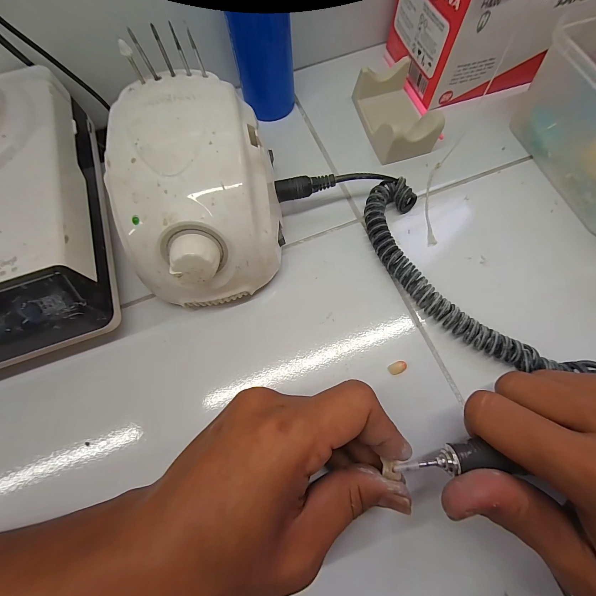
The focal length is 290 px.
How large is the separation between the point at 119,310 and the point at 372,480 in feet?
0.63

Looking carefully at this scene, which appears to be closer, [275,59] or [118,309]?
[118,309]

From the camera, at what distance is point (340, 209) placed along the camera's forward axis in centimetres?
24.6

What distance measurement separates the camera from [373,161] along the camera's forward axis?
0.853 ft

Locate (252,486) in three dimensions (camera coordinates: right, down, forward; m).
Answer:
(-0.018, 0.074, 0.112)

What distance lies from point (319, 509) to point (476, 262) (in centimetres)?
20.0

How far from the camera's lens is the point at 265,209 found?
0.618 ft

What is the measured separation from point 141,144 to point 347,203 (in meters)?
0.16

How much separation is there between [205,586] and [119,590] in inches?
1.49

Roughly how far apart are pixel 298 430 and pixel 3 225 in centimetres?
20.8

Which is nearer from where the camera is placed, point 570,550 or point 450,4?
point 570,550

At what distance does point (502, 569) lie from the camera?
16.0 centimetres

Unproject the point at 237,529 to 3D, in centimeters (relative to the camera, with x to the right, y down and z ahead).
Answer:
(-2.3, 8.8, 11.0)

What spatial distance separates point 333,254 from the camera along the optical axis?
0.23 metres

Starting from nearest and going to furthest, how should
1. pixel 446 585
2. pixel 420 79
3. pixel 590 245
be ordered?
pixel 446 585
pixel 590 245
pixel 420 79

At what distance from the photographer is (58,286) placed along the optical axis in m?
0.16

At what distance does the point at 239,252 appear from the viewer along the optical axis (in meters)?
0.18

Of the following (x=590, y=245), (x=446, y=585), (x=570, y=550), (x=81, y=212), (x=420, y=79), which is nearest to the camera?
(x=570, y=550)

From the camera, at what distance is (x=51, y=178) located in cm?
18.4

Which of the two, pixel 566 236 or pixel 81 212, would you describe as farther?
pixel 566 236

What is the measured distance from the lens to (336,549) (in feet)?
0.55

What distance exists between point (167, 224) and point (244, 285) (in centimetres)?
6.2

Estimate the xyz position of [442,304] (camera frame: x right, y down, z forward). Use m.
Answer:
(0.099, 0.004, 0.197)
